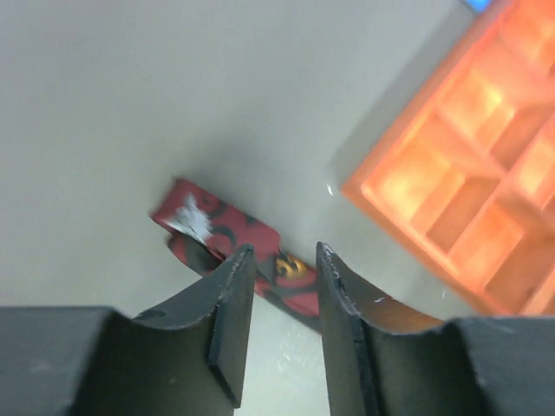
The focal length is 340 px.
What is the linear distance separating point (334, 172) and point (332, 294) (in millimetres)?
203

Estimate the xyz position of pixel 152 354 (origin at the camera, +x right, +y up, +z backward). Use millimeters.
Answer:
(-19, -21, -49)

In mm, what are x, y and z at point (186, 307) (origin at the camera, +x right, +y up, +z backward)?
(-22, -23, -80)

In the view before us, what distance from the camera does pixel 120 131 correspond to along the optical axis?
0.26m

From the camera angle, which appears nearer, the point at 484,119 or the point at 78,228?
the point at 78,228

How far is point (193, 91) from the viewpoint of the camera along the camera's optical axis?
27.1 centimetres

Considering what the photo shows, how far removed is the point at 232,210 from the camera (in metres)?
0.23

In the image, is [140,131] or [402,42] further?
[402,42]

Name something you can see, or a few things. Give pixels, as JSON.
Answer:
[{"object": "tie", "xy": [217, 230]}]

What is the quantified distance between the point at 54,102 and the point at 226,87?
0.13 m

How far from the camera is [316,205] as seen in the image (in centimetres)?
29.1

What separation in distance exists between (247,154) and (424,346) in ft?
0.82

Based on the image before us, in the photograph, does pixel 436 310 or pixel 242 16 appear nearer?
pixel 242 16

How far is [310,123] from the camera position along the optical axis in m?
0.29

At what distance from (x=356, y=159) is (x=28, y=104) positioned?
0.859 feet

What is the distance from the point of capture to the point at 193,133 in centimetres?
27.2

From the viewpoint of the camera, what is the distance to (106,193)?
26.1cm

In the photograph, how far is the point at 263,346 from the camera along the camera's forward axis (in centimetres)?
28.7
